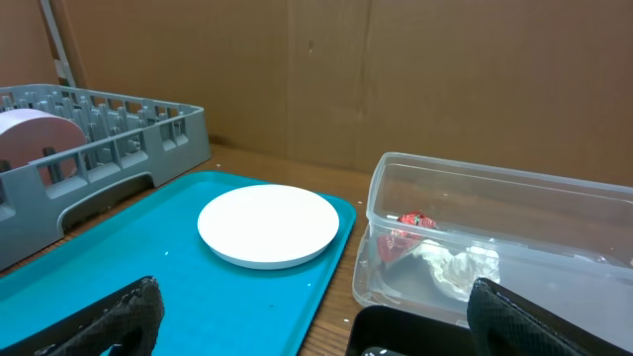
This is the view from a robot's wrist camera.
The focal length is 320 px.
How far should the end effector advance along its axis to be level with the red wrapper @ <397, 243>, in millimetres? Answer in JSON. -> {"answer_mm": 178}
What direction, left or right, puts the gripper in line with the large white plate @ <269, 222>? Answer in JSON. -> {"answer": "left"}
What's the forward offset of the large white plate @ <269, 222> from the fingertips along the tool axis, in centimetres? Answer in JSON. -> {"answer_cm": 30.7}
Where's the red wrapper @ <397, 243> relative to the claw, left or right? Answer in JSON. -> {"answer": "right"}
